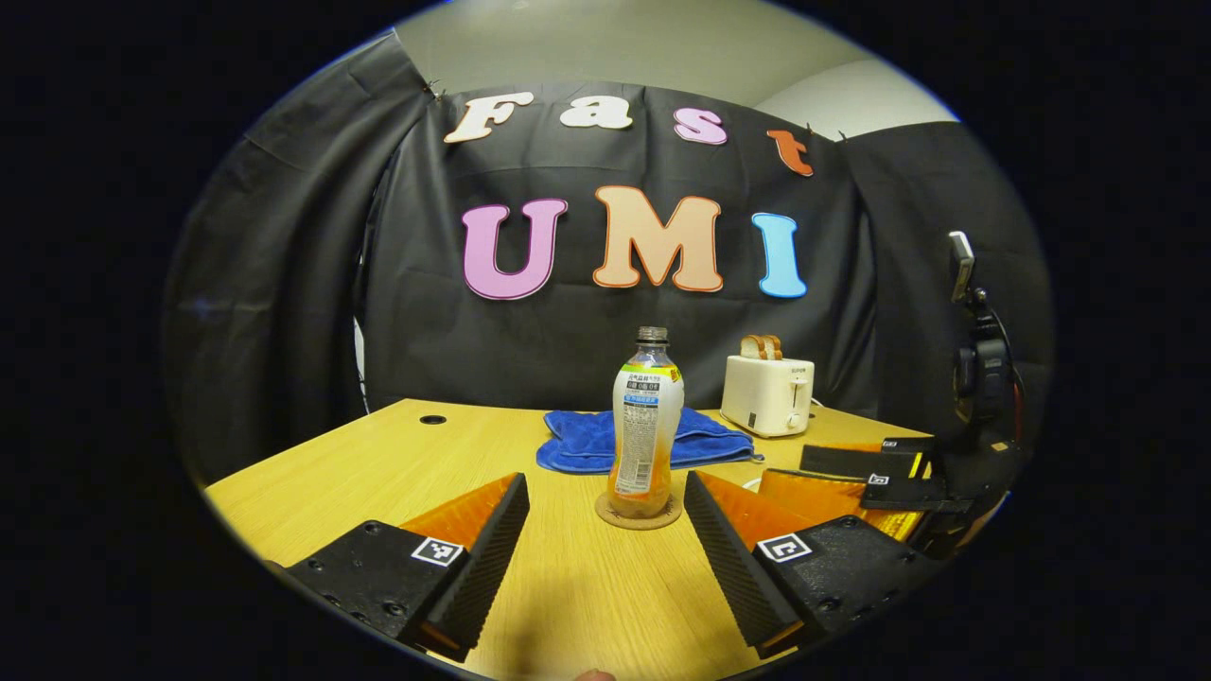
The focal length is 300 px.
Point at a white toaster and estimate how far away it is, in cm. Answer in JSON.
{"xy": [767, 384], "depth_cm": 47.1}
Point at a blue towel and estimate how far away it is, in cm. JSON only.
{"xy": [578, 452], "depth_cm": 36.6}
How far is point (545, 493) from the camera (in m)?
0.292
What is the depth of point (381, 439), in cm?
36.6
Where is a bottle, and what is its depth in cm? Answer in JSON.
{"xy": [649, 386], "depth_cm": 21.5}
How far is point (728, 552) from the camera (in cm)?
7.0
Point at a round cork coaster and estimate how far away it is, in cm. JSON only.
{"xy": [632, 523], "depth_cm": 22.9}
